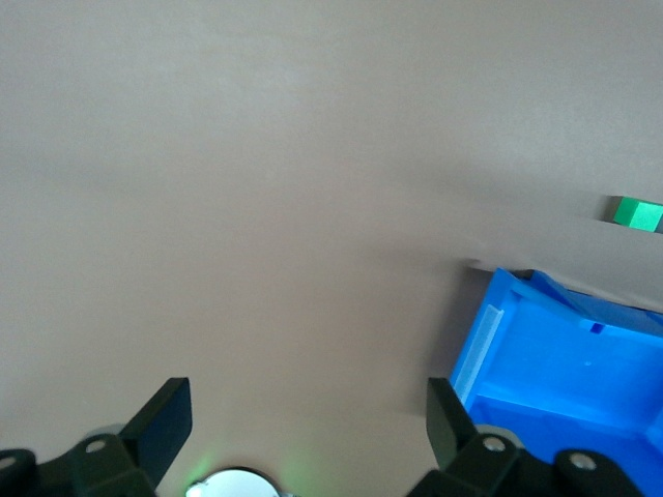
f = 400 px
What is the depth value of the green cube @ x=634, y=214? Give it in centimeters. 51cm
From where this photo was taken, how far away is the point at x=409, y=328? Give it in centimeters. 61cm
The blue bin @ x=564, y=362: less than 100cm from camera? yes
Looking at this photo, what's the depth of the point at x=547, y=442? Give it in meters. 0.58m
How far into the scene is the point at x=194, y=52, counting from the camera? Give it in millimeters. 502mm
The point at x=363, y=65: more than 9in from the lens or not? yes
